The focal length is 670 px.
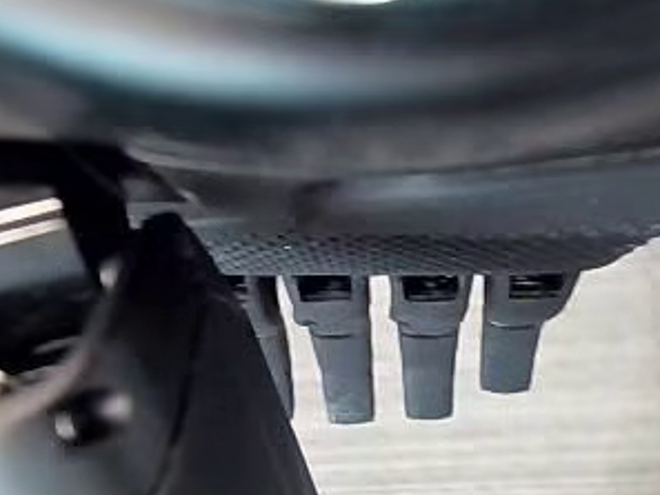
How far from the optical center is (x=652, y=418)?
550 millimetres

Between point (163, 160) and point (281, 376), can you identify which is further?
point (281, 376)

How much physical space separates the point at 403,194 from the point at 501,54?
19 millimetres

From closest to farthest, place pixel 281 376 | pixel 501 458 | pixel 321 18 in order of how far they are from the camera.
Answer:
1. pixel 321 18
2. pixel 281 376
3. pixel 501 458

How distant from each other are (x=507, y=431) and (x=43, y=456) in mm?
584

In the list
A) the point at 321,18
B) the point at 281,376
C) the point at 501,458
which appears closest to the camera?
the point at 321,18

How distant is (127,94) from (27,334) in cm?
2.3

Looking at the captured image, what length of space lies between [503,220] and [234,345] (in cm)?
3.1

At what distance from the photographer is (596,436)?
1.839 ft

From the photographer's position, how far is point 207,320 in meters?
0.06

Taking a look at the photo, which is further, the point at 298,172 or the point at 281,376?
the point at 281,376

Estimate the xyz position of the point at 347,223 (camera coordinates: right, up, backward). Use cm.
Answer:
(0.2, 0.3, -7.4)

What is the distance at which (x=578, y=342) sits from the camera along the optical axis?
1.903ft

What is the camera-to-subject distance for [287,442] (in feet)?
0.23

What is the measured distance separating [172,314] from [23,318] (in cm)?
1.2

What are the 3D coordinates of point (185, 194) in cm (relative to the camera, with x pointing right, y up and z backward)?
(-1.4, 0.5, -6.8)

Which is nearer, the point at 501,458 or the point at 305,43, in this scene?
the point at 305,43

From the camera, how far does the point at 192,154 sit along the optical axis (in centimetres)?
5.9

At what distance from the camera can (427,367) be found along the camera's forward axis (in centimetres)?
16.9

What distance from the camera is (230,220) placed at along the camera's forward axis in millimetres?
75

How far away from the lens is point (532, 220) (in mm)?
71

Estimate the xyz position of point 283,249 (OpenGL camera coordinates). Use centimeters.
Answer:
(-0.6, 0.0, -8.4)
